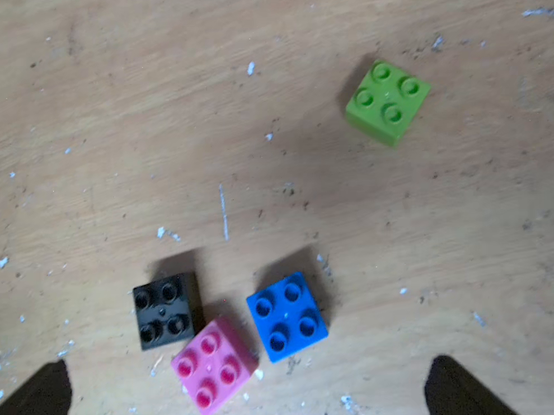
to get to the green brick near [390, 95], which way does the gripper go and how far on each axis
I need it in cm. Use a full sentence.
The fingertips will meet the green brick near [390, 95] after a gripper-frame move of 7.9 centimeters to the right, 3.1 centimeters up and 13.1 centimeters forward.

Which direction and how far sideways to align the fingertips with the blue brick near [285, 314] in cm? Use a full sentence.
I need to move sideways to line up with the blue brick near [285, 314], and the move is 2.3 centimeters to the right.

Left of the end effector or right of it, where's the pink brick near [215, 366]? Use a full sentence.
To line up with the pink brick near [215, 366], the gripper must shift left.

if the hand moves 20 centimeters straight ahead, does it still fall short of the pink brick near [215, 366]
No.

fingertips to the blue brick near [285, 314], forward component along the tool axis only in cm? Use a full sentence.
The approach depth from the fingertips to the blue brick near [285, 314] is about 7.4 centimeters.

